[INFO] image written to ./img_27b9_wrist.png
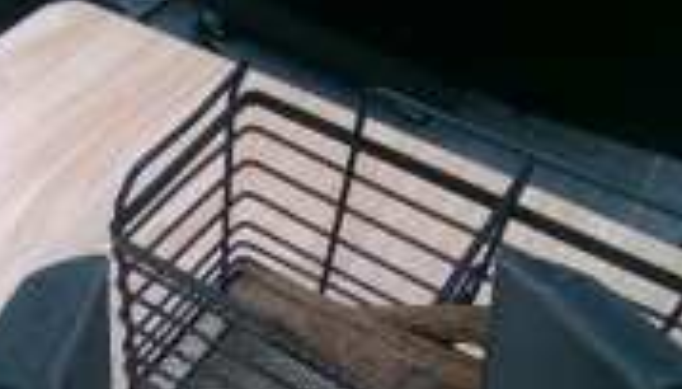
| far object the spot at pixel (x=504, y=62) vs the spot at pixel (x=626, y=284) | the spot at pixel (x=504, y=62) |
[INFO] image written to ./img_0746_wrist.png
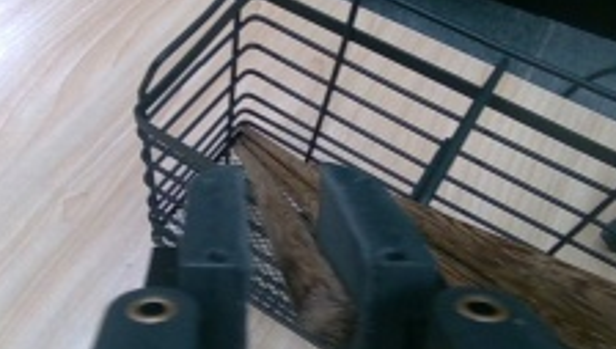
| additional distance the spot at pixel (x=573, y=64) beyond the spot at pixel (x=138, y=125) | 4 ft |
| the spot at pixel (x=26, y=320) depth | 1 ft |
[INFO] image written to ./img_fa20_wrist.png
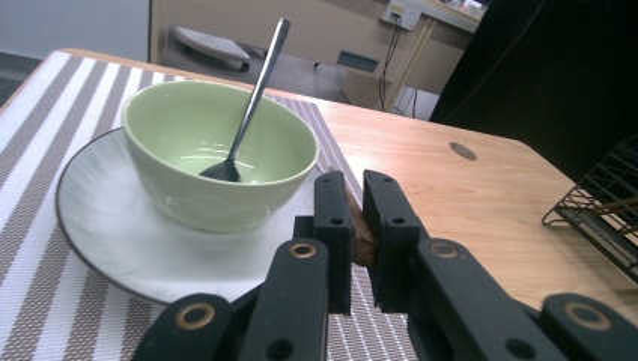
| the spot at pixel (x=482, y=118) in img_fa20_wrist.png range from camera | 5 ft |
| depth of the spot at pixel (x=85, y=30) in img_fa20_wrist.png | 4 ft |
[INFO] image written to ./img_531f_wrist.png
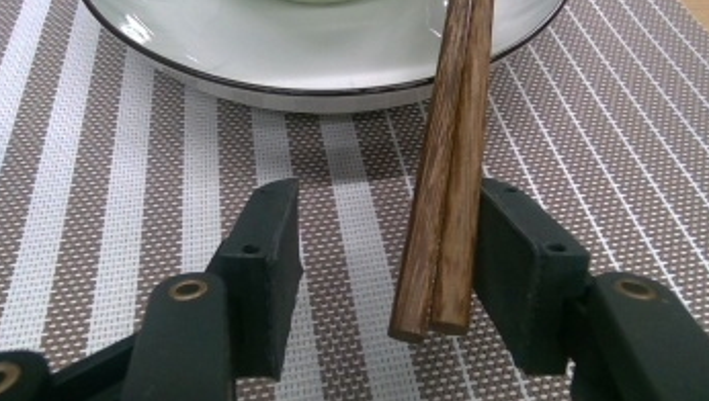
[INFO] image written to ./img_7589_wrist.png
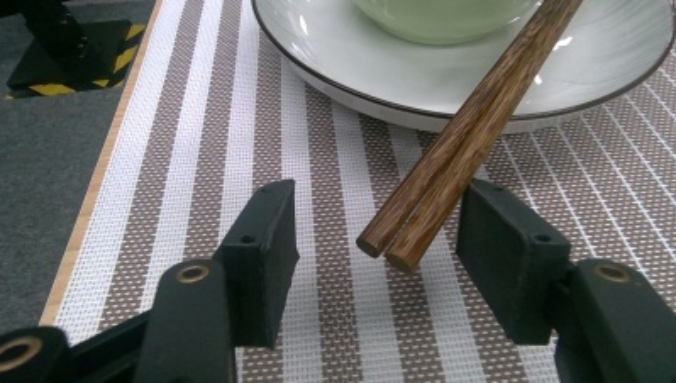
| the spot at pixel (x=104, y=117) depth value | 3 ft |
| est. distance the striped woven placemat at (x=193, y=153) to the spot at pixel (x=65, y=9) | 4 ft |
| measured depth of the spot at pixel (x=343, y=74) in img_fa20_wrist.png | 7 ft |
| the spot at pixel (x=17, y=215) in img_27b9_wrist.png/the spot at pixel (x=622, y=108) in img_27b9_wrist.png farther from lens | the spot at pixel (x=622, y=108) in img_27b9_wrist.png |
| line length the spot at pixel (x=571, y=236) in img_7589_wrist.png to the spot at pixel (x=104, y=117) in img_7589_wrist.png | 4 ft |
